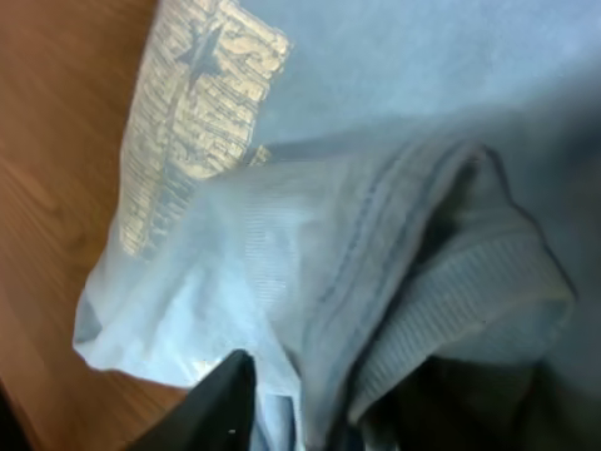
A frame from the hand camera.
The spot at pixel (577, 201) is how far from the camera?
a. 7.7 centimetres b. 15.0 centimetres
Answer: a.
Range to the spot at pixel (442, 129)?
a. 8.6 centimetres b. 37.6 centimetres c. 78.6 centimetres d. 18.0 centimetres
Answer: a.
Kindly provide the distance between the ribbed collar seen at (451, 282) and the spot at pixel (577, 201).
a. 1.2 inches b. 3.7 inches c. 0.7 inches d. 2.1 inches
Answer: a.
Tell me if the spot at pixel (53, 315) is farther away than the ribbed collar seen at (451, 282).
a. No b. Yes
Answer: b.
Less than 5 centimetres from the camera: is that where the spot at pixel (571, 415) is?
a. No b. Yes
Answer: a.
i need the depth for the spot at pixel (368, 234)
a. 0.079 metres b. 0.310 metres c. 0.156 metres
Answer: a.
